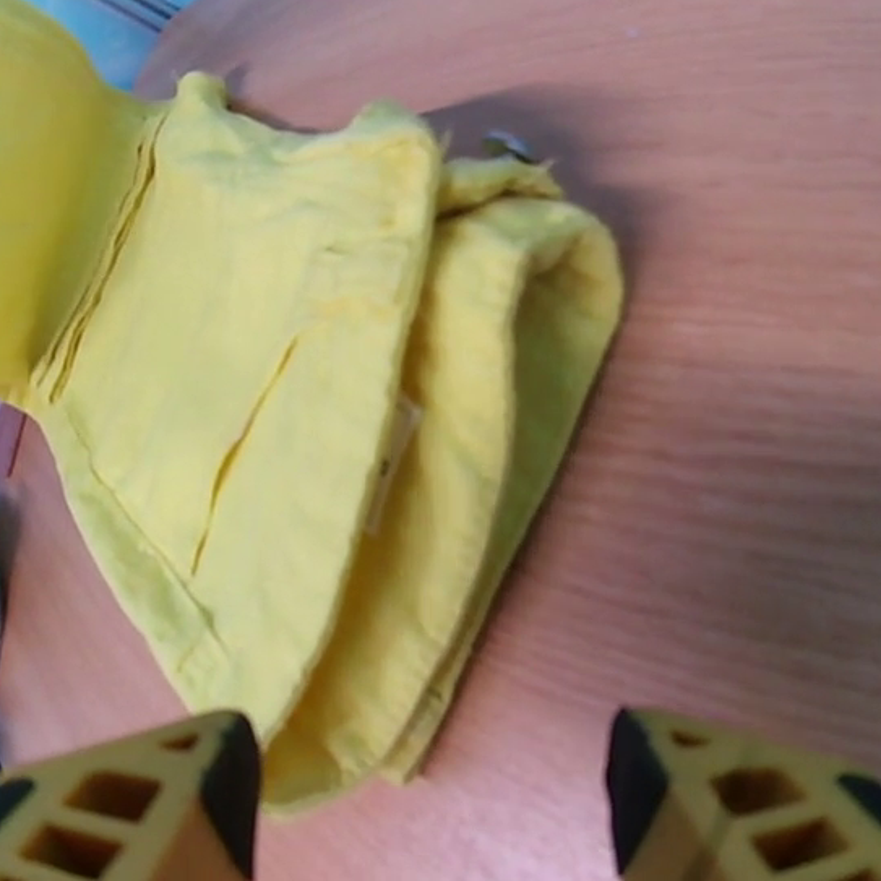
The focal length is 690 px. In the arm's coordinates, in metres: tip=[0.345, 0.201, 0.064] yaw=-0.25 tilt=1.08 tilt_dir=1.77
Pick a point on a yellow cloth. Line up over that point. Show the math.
Yellow cloth: at (432, 328)
Where the gripper would land: (606, 725)
Gap right in the image ≈ -0.016 m
Gap up in the image ≈ 0.083 m
Image right, in the arm's axes = (cos(yaw), sin(yaw)) = (cos(-0.25), sin(-0.25)) = (0.969, -0.247)
Image up, in the arm's axes = (-sin(yaw), cos(yaw)) = (0.247, 0.969)
Move = gap right × image right + gap up × image up = -0.016 × (0.969, -0.247) + 0.083 × (0.247, 0.969) = (0.005, 0.084) m
New position = tip + move = (0.345, 0.201) + (0.005, 0.084) = (0.350, 0.285) m
Length of the move = √(0.005² + 0.084²) = 0.084 m
Already lined up (within 0.02 m)? 0.084 ≥ 0.02, so no
